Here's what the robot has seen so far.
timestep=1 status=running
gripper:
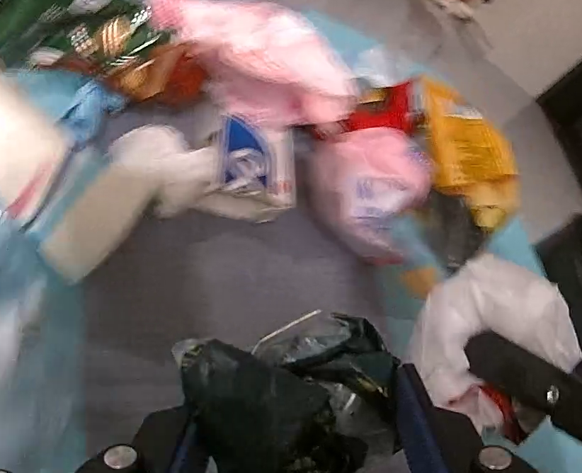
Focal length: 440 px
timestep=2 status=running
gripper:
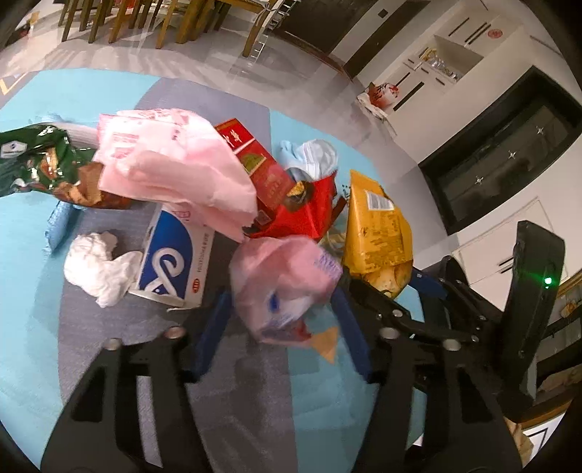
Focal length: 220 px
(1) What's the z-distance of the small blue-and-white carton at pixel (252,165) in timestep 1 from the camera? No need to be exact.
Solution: 22 cm
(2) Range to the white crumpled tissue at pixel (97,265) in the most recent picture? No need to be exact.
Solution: 10 cm
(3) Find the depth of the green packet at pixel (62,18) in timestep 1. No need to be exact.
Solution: 14 cm
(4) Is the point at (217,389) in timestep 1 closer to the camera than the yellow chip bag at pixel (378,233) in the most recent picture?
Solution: yes
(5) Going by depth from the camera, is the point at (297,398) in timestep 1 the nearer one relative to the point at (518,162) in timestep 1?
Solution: yes
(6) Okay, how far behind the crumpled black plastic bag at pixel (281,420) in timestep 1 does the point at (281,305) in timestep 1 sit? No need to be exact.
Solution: 12 cm
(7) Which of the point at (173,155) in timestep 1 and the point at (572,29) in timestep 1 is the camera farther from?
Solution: the point at (572,29) in timestep 1
